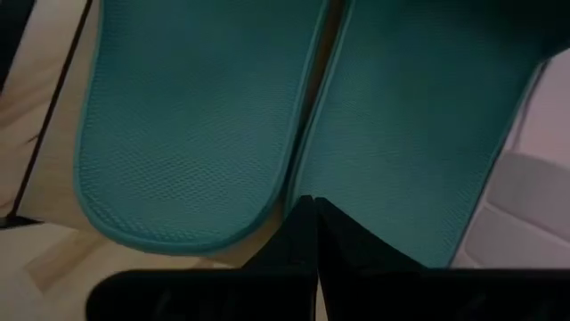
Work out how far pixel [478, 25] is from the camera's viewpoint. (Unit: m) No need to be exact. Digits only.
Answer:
0.16
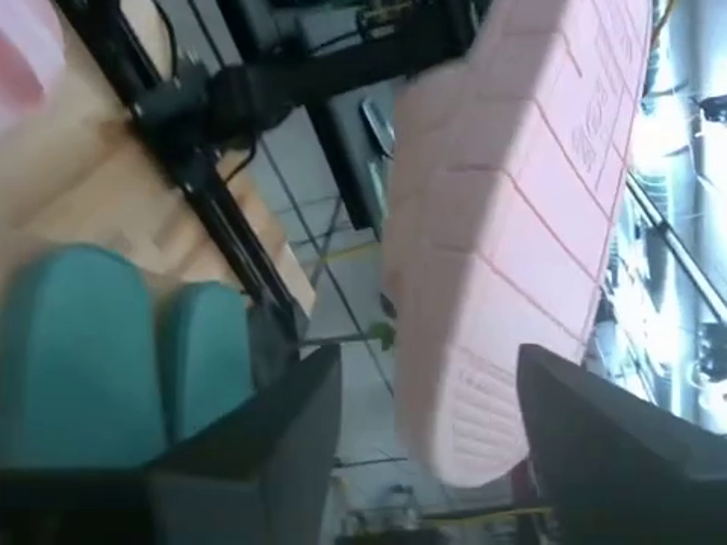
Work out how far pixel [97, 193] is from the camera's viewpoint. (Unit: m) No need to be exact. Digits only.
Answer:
0.54
